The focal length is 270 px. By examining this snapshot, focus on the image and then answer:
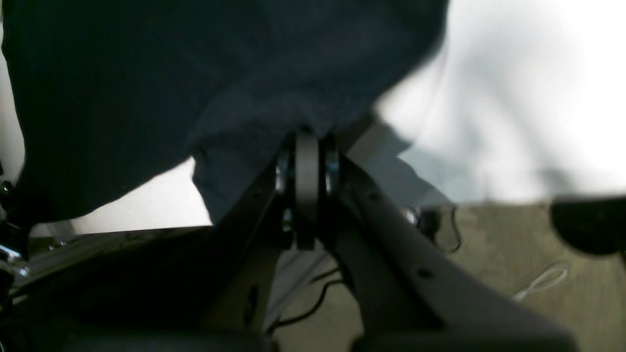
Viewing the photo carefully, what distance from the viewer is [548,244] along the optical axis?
742 millimetres

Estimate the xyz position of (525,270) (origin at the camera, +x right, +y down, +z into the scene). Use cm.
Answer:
(63.2, 27.9, 79.1)

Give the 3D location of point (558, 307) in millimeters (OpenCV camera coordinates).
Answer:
(718, 385, 773)

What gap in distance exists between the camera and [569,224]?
68.4 cm

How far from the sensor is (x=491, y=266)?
2.758 feet

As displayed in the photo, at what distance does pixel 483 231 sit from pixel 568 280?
24.2 centimetres

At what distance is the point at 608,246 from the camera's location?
2.140 feet

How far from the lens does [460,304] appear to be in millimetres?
48

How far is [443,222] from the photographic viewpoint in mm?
879

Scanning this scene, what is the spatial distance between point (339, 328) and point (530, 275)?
818 mm

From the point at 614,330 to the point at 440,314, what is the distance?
112.2 cm

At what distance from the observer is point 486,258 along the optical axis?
0.84 meters

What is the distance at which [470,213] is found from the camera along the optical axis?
828 mm
